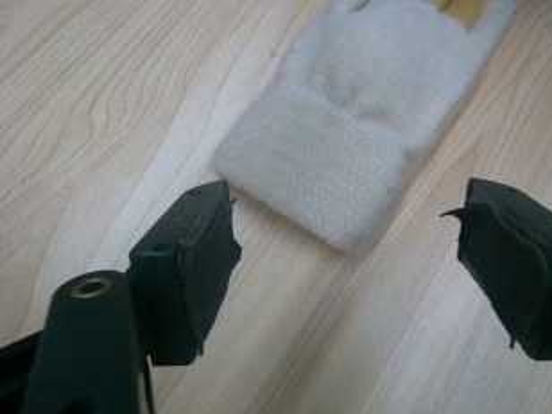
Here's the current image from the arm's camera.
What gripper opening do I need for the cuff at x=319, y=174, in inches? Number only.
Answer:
2.9
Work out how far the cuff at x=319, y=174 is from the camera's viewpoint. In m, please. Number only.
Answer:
0.162
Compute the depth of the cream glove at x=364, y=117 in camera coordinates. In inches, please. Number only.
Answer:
6.8
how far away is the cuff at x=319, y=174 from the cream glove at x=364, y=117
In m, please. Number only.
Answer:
0.035
